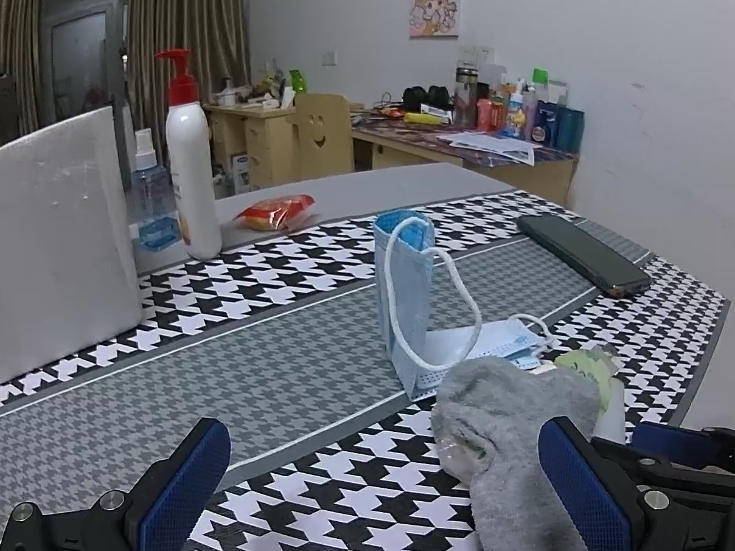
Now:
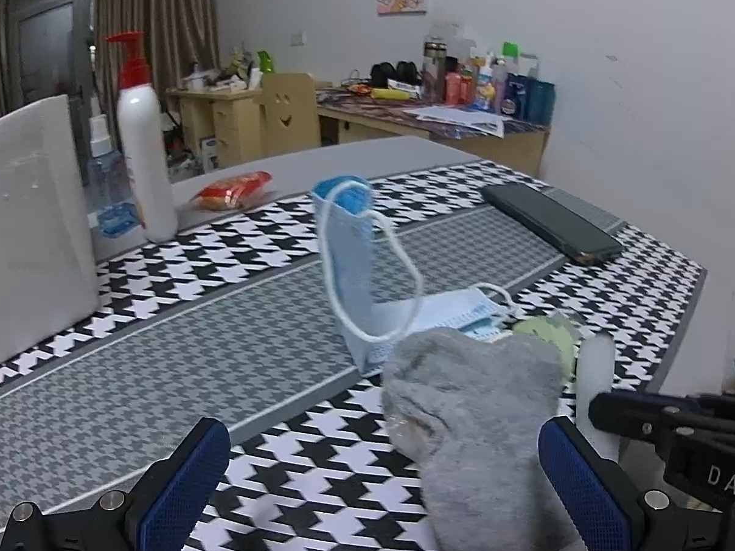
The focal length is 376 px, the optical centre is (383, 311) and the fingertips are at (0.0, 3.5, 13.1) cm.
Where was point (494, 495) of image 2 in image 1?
[535, 513]
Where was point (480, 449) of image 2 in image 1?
[525, 470]
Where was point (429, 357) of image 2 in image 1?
[483, 383]
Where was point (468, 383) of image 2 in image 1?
[516, 410]
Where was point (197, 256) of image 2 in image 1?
[243, 276]
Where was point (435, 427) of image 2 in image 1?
[487, 448]
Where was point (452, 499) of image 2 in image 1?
[499, 515]
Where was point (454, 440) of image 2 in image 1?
[503, 461]
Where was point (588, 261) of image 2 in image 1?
[619, 293]
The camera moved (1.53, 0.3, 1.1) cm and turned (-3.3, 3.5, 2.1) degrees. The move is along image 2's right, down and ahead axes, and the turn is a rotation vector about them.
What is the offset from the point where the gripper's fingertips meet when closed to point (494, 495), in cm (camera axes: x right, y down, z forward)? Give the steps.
In image 1: (535, 513)
Lens distortion: too large to triangulate
Depth by eye ≈ 11.8 cm
Right of the camera ≈ 4.0 cm
Down from the camera ≈ 6.5 cm
Offset = (right, down, depth) - fingertips = (4.0, 6.5, 11.8) - (0.0, 3.5, 13.1) = (4.0, 3.0, -1.3) cm
Is that point where the fingertips would close? no
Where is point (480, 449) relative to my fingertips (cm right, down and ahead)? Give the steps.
In image 1: (525, 470)
Lens distortion: too large to triangulate
Depth by eye ≈ 12.8 cm
Right of the camera ≈ 3.6 cm
Down from the camera ≈ 5.1 cm
Offset = (right, down, depth) - fingertips = (3.6, 5.1, 12.8) - (0.0, 3.5, 13.1) = (3.6, 1.6, -0.3) cm
Is that point where the fingertips would close? maybe
